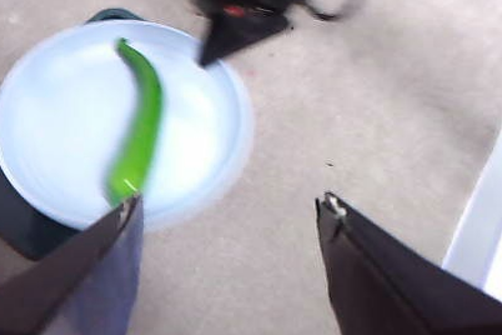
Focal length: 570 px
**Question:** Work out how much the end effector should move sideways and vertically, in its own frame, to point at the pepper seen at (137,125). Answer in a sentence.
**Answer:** The gripper should go 7.9 cm to the left and 11.3 cm down.

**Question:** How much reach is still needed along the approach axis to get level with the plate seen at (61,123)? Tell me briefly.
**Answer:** 31.4 cm ahead.

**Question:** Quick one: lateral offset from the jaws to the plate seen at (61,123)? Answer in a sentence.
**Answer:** That's 14.0 cm to the left.

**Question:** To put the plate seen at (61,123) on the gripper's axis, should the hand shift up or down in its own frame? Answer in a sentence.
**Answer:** To aim directly at the plate seen at (61,123), the end effector must shift, in its own frame, down.

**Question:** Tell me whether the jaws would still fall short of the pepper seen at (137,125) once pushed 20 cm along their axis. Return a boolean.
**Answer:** True

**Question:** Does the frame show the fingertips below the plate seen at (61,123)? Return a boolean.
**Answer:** True.

